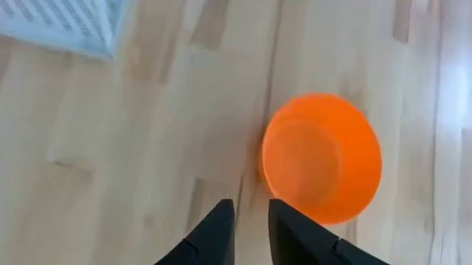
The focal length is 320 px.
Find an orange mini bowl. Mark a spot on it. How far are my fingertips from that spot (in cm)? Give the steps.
Where the fingertips would meet: pixel (258, 216), depth ≈ 10.9 cm
Orange mini bowl: pixel (321, 163), depth ≈ 32.7 cm
Forward = object depth − fingertip depth = 32.7 − 10.9 = 21.8 cm
Right of the fingertips ≈ 8.6 cm
Down from the fingertips ≈ -1.8 cm
Total distance = √(forward² + right² + down²) = √(21.8² + 8.6² + (-1.8)²) = 23.5 cm
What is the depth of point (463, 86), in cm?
39.0
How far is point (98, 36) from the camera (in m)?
0.287
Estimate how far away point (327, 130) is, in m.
0.327
